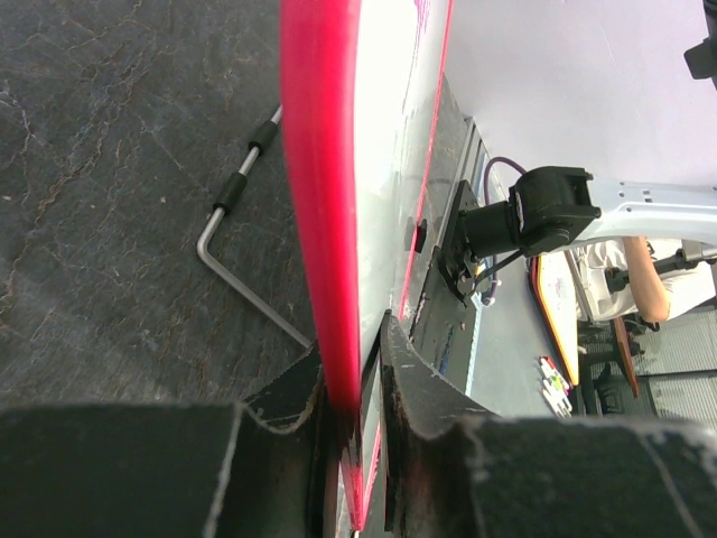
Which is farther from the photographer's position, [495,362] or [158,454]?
[495,362]

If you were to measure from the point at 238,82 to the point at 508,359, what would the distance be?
0.514m

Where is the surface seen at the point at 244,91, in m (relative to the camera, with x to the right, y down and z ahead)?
(-0.077, -0.115, 0.280)

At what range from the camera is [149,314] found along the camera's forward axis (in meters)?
0.193

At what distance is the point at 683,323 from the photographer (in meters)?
2.884

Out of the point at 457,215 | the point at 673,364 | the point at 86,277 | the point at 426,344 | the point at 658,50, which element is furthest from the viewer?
the point at 673,364

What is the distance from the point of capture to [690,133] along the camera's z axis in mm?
712

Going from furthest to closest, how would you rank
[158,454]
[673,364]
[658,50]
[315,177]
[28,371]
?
[673,364]
[658,50]
[28,371]
[315,177]
[158,454]

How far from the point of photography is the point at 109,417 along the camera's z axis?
0.103ft

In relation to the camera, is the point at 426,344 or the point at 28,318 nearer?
the point at 28,318

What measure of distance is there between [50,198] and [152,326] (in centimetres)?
6.4

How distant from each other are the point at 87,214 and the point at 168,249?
0.123ft

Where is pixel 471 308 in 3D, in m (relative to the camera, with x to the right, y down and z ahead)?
(0.128, 0.047, 0.535)

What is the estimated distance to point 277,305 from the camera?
261 millimetres

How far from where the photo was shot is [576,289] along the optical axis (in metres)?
1.316

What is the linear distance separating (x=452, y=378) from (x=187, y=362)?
0.300 m

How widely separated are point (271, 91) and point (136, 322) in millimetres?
191

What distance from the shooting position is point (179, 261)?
21.2 centimetres

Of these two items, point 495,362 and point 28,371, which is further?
point 495,362

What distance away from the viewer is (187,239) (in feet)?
0.717

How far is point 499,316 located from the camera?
0.637 m

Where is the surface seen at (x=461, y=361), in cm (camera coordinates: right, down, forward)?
(10.3, 9.8, 47.3)

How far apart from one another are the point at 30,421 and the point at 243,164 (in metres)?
0.249
